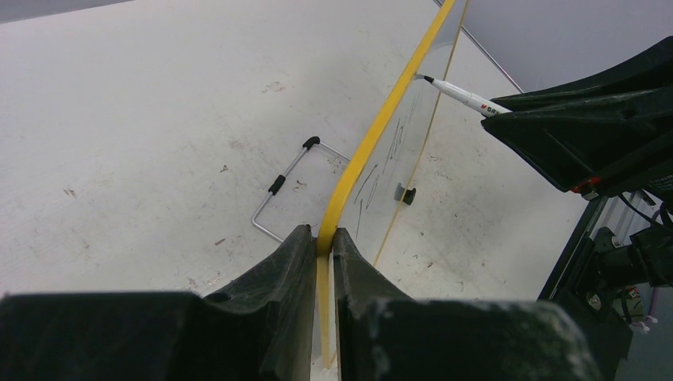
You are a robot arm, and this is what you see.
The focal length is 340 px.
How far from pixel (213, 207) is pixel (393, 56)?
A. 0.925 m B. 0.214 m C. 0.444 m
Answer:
C. 0.444 m
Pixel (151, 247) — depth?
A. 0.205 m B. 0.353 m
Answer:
B. 0.353 m
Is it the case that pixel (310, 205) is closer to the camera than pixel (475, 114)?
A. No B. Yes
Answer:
B. Yes
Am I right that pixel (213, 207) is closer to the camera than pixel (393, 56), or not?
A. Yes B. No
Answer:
A. Yes
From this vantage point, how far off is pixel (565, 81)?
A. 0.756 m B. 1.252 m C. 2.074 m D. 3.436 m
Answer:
A. 0.756 m
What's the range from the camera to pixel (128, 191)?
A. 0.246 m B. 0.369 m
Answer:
B. 0.369 m
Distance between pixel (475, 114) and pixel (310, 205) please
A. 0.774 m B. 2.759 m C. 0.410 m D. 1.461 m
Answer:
C. 0.410 m
